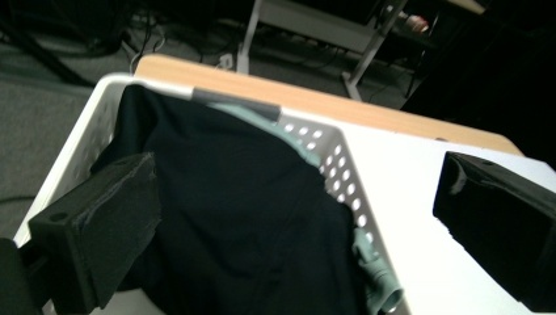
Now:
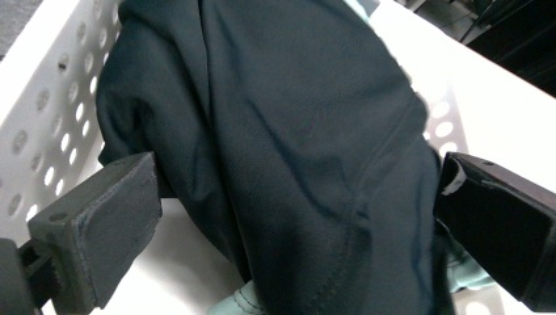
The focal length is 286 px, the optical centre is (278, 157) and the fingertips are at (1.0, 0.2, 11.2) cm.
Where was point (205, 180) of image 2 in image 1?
[155, 269]
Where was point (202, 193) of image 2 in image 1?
[155, 278]
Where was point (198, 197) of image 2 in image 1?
[152, 281]
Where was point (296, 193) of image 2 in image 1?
[217, 269]
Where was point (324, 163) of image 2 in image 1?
[243, 239]
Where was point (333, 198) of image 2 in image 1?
[249, 264]
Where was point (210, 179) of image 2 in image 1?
[158, 268]
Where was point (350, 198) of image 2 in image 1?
[264, 261]
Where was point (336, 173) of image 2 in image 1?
[252, 246]
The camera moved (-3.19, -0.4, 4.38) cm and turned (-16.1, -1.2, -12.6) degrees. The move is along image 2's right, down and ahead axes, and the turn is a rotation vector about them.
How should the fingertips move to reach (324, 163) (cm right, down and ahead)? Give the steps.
Same point in image 1: (243, 239)
Lens distortion: small
Without the rotation = (243, 239) rotated by (16.1, 1.2, 12.6) degrees = (242, 149)
Disparity in x = 242 - 324 = -82 px
Pixels from centre = 242 - 278 = -36 px
Depth = (focal length × move right - pixels from centre × move ahead) / disparity = (286 × (-3.19) - (-36) × 4.38) / (-82) = (-912.34 - (-157.68)) / (-82) = -754.66 / (-82) = 9.2 cm
Right of the camera = (x - centre x) × depth / focal length = (324 - 278) × 9.2 / 286 = 1.5 cm
Down from the camera = (y - centre y) × depth / focal length = (163 - 157) × 9.2 / 286 = 0.2 cm
Offset = (right, down, depth) - fingertips = (1.5, 0.2, 9.2) - (1.0, 0.2, 11.2) = (0.5, 0.0, -2.0) cm
Is that point where the fingertips would close? yes
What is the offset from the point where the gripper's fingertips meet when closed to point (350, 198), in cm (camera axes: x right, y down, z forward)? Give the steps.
Same point in image 1: (264, 261)
Lens distortion: small
Without the rotation = (264, 261) rotated by (16.1, 1.2, 12.6) degrees = (258, 172)
Disparity in x = 258 - 350 = -92 px
Pixels from centre = 258 - 278 = -20 px
Depth = (focal length × move right - pixels from centre × move ahead) / disparity = (286 × (-3.19) - (-20) × 4.38) / (-92) = (-912.34 - (-87.6)) / (-92) = -824.74 / (-92) = 9.0 cm
Right of the camera = (x - centre x) × depth / focal length = (350 - 278) × 9.0 / 286 = 2.3 cm
Down from the camera = (y - centre y) × depth / focal length = (198 - 157) × 9.0 / 286 = 1.3 cm
Offset = (right, down, depth) - fingertips = (2.3, 1.3, 9.0) - (1.0, 0.2, 11.2) = (1.3, 1.1, -2.2) cm
Is that point where the fingertips would close? yes
